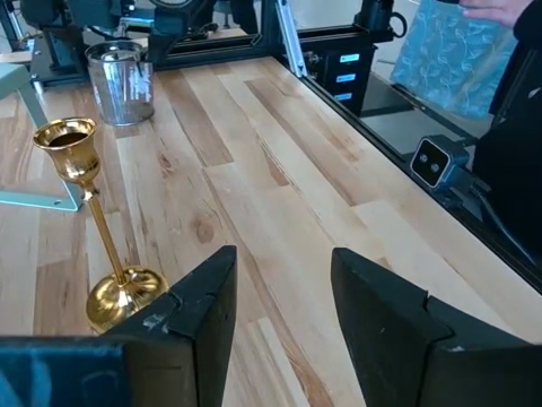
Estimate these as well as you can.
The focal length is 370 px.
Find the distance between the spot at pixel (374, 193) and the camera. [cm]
41.8
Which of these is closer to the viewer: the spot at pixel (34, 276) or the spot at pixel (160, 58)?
spot at pixel (34, 276)
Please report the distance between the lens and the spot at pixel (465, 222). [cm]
38.9
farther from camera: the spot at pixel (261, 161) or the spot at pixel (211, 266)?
spot at pixel (261, 161)
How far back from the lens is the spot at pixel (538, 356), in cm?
4.0
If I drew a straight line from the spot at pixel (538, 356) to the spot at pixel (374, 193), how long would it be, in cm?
38.9
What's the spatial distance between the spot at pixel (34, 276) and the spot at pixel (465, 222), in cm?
42.0
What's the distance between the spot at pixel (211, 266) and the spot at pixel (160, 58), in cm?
44.0
